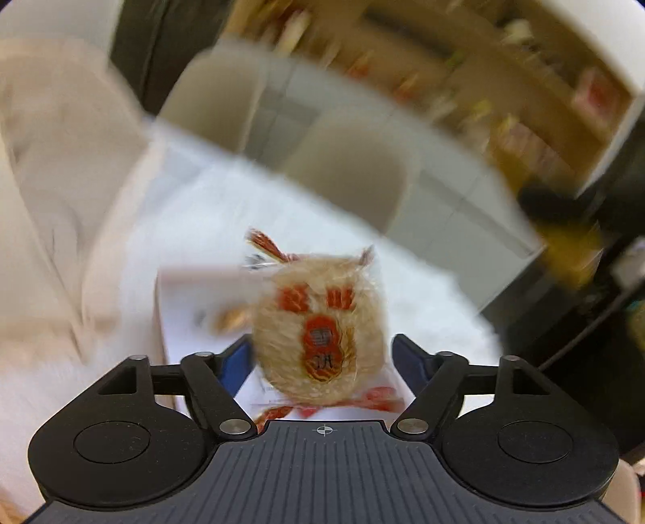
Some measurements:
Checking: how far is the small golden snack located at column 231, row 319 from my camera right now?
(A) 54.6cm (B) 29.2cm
B
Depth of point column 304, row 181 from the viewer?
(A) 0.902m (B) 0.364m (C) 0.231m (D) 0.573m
A
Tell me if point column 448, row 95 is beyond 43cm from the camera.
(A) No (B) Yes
B
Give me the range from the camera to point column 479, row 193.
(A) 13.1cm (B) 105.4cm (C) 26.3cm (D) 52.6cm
B
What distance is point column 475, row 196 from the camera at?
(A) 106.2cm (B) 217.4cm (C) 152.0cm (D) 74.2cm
A
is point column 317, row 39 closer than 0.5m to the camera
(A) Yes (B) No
B
